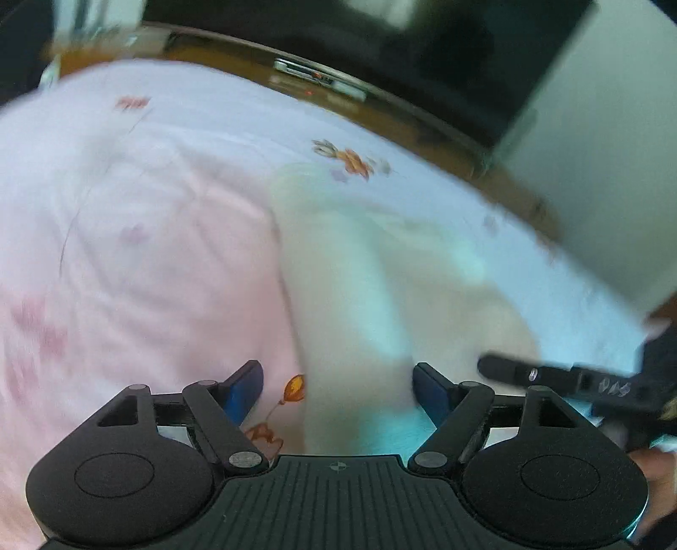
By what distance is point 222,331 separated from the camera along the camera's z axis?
157 mm

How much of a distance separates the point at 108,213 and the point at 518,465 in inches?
9.13

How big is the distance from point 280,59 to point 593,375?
0.941 m

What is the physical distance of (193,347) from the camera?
14.5 cm

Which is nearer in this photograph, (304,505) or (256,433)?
(304,505)

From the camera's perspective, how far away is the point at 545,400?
81 mm

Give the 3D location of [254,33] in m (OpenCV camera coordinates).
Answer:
(-0.231, -0.716, 0.627)

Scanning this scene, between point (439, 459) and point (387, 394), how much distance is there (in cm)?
7.3

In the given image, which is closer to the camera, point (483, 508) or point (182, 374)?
point (483, 508)

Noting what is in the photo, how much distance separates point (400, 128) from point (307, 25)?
396 mm

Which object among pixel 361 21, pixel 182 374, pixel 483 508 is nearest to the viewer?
pixel 483 508

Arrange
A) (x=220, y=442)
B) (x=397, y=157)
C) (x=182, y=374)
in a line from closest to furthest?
(x=220, y=442), (x=182, y=374), (x=397, y=157)

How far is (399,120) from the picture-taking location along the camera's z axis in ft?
2.678

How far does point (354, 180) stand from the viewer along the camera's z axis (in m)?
0.300

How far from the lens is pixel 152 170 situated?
0.635 ft

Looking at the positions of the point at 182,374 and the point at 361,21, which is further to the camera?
the point at 361,21

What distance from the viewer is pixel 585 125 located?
2.690ft

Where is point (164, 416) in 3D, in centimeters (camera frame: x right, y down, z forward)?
(-5.5, 3.9, 8.5)

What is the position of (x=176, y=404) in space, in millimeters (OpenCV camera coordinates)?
(-50, 34, 85)

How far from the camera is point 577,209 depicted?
1.088 meters

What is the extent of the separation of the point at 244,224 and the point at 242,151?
9.2cm

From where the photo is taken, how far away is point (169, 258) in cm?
16.5

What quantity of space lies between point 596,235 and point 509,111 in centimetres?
91.0
